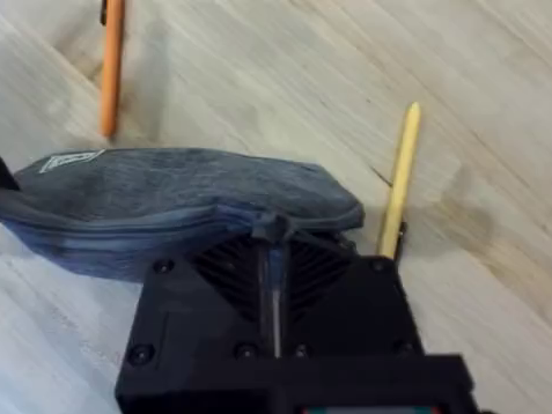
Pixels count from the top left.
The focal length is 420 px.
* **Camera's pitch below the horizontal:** 87°
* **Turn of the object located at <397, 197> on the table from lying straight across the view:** 79°
